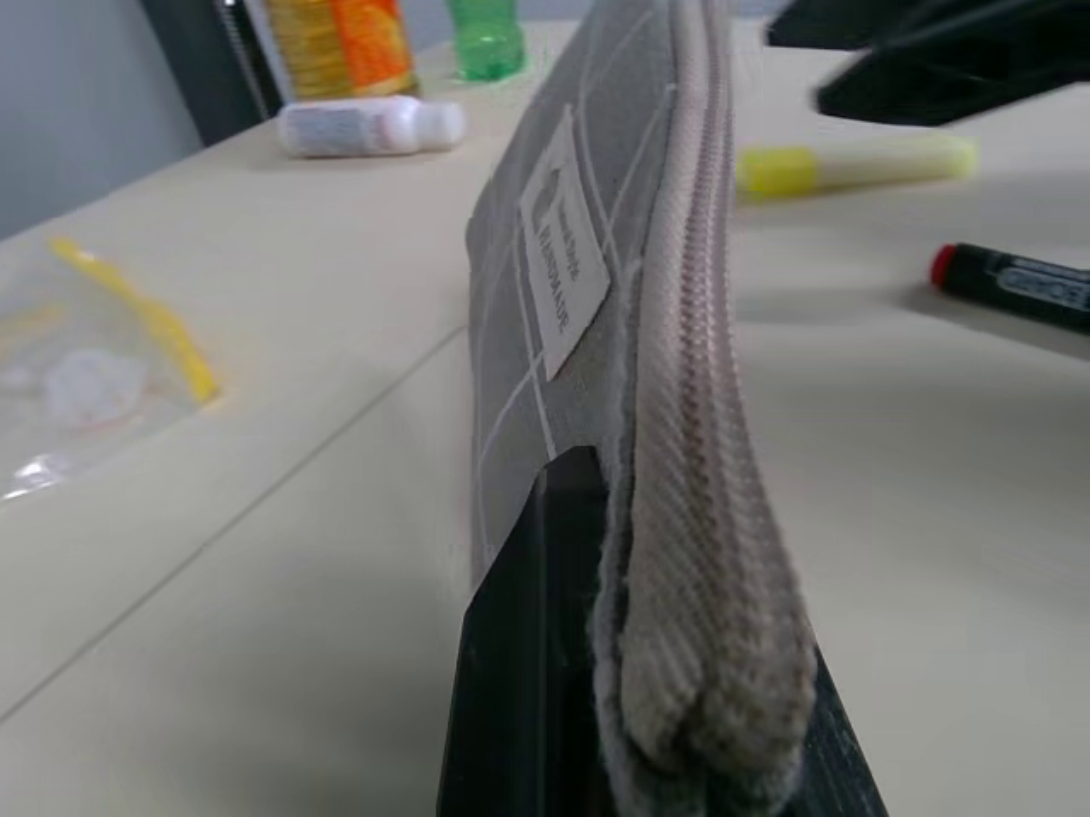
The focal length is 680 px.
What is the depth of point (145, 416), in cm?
27.8
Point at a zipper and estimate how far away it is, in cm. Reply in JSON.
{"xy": [699, 394], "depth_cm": 6.5}
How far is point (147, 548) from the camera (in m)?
0.224
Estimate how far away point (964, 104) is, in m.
0.151
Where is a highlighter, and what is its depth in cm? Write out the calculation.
Pixel: (857, 164)
Edge pixels: (855, 145), (857, 187)
Span in the image = √((857 - 855)² + (187 - 145)²) = 42 px
Real span ≈ 2.2 cm
Depth = focal length · real span / span in the image = 680 · 2.2 / 42 = 35.6 cm
